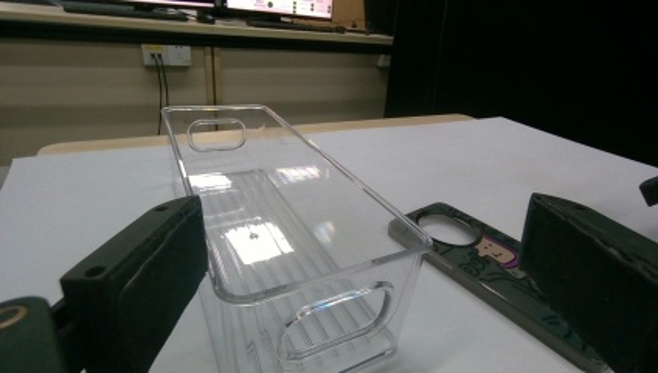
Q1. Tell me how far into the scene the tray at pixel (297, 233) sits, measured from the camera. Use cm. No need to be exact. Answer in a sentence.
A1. Relative to the camera, the tray at pixel (297, 233) sits at a depth of 28 centimeters.

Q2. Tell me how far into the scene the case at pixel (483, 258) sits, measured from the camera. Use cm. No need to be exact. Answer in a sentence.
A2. Relative to the camera, the case at pixel (483, 258) sits at a depth of 25 centimeters.

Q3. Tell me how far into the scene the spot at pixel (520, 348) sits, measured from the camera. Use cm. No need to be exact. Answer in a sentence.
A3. Relative to the camera, the spot at pixel (520, 348) sits at a depth of 20 centimeters.

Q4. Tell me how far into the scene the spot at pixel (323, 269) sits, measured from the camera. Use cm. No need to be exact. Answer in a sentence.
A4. Relative to the camera, the spot at pixel (323, 269) sits at a depth of 24 centimeters.

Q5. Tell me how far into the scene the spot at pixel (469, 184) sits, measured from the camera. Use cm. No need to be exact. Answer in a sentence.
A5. Relative to the camera, the spot at pixel (469, 184) sits at a depth of 40 centimeters.

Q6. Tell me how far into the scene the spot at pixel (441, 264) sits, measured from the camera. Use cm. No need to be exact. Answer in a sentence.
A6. Relative to the camera, the spot at pixel (441, 264) sits at a depth of 25 centimeters.

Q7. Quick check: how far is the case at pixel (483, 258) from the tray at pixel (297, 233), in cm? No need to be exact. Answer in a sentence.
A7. The distance of the case at pixel (483, 258) from the tray at pixel (297, 233) is about 15 centimeters.

